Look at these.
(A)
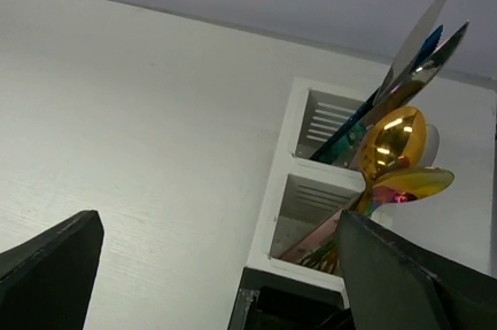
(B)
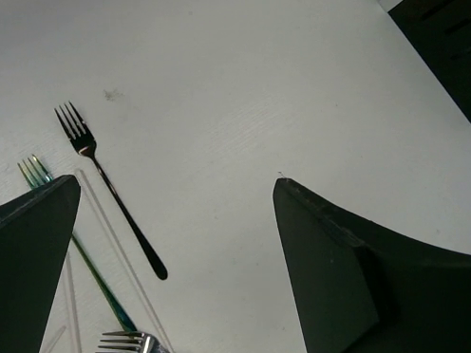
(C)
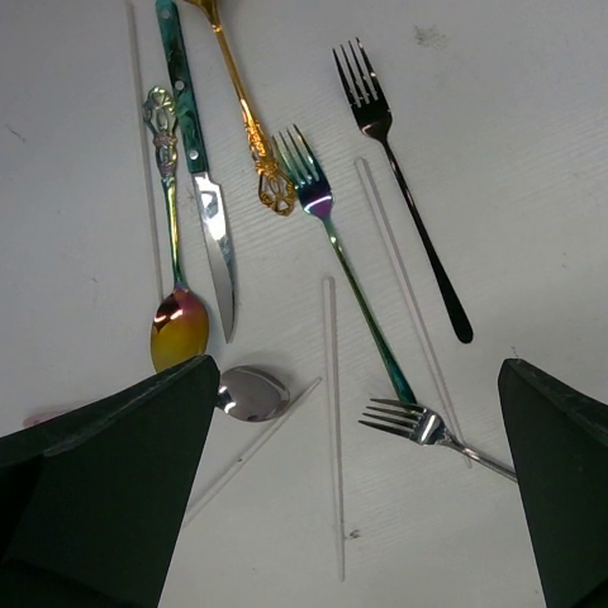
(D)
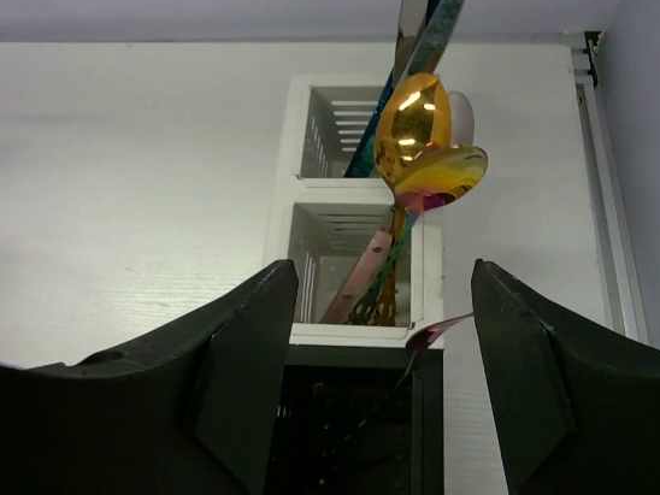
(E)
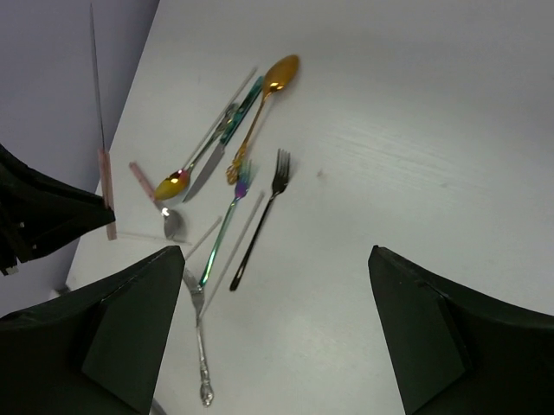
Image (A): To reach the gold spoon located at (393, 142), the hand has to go right.
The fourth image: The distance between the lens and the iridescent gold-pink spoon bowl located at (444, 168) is 23.2 cm.
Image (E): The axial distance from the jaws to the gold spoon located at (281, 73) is 35.7 cm.
